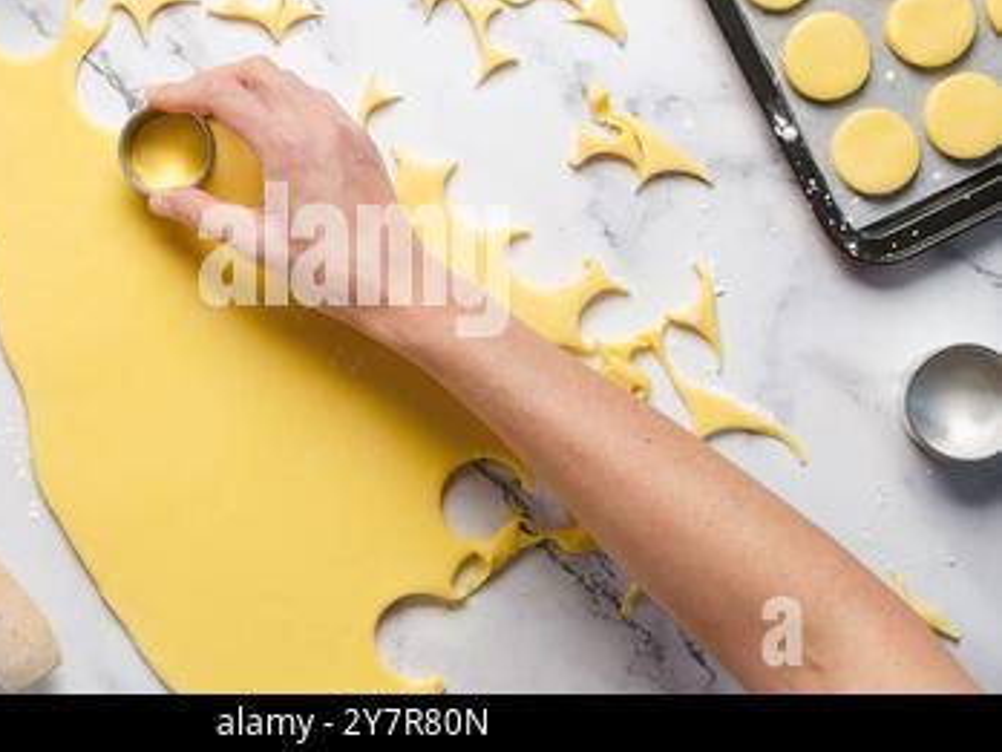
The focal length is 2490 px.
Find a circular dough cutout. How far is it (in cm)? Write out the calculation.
Location: (827, 56)
Endpoints: (822, 12), (833, 102)
Apparent size = √((833 - 822)² + (102 - 12)²) = 91 px
Physical size ≈ 4.3 cm
Distance = focal length × physical size / apparent size = 2490 × 4.3 / 91 = 117.7 cm
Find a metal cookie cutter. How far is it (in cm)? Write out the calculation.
Location: (148, 122)
Endpoints: (119, 148), (214, 148)
Apparent size = 214 - 119 = 95 px
Physical size ≈ 4.5 cm
Distance = focal length × physical size / apparent size = 2490 × 4.5 / 95 = 117.9 cm
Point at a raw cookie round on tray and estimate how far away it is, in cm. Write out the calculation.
Location: (876, 154)
Endpoints: (842, 125), (911, 180)
Apparent size = √((911 - 842)² + (180 - 125)²) = 88 px
Physical size ≈ 4.2 cm
Distance = focal length × physical size / apparent size = 2490 × 4.2 / 88 = 118.8 cm
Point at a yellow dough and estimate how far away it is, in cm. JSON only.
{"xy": [200, 407], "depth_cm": 117.3}
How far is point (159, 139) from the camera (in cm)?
118.1
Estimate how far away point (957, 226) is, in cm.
118.3
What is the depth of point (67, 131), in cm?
118.5
